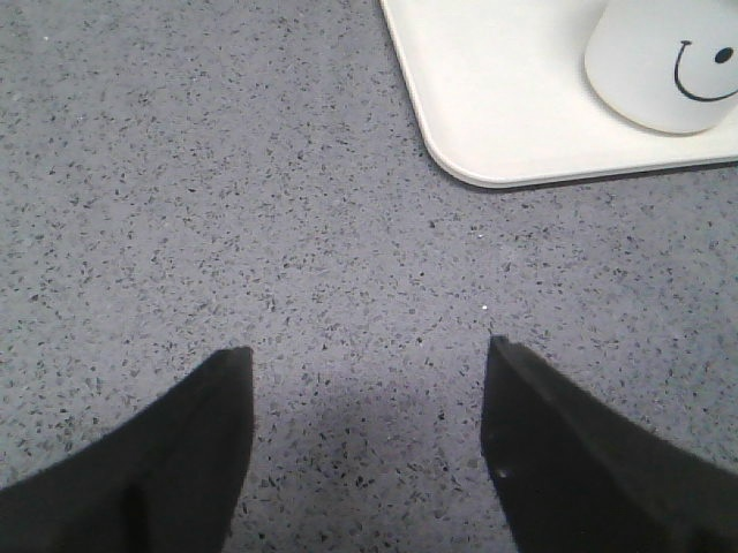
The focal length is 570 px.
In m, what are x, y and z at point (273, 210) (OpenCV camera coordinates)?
(-0.045, -0.020, 0.267)

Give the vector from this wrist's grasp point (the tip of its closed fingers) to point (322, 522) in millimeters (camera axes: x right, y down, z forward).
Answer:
(-17, 63, 88)

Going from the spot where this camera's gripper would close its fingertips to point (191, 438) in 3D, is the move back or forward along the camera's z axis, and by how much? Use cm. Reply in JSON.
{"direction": "back", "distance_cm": 3.6}

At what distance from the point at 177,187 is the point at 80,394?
0.328ft

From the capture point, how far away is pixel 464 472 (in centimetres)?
21.8

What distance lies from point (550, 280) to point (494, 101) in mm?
110

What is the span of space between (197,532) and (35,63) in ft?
0.954

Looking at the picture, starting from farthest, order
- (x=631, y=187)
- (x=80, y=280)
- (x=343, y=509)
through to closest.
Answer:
(x=631, y=187) > (x=80, y=280) > (x=343, y=509)

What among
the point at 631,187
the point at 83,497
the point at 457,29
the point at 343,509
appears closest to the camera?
the point at 83,497

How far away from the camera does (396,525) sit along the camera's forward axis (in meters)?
0.207

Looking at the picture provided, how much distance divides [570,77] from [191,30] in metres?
0.216

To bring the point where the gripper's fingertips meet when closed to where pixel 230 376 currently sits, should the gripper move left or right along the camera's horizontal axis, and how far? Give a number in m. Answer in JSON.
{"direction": "left", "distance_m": 0.023}

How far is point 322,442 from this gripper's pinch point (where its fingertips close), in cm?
11.0

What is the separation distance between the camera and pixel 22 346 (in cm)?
22.4

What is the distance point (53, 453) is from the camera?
0.677ft

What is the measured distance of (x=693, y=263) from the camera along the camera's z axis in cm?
27.9

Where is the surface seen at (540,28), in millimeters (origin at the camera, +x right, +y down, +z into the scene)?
(104, -138, 350)

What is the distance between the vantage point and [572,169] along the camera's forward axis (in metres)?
0.287

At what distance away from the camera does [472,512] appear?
21.2cm

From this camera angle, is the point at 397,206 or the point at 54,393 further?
the point at 397,206

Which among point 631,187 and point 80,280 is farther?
point 631,187

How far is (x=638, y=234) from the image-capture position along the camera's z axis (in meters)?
0.283

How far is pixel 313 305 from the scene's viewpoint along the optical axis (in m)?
0.245

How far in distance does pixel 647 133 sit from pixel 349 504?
25.0 centimetres

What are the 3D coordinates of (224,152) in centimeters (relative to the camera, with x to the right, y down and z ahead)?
(-7.2, -4.9, 28.0)

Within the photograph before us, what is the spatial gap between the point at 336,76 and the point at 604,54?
14.7cm

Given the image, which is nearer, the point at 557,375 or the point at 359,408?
the point at 557,375
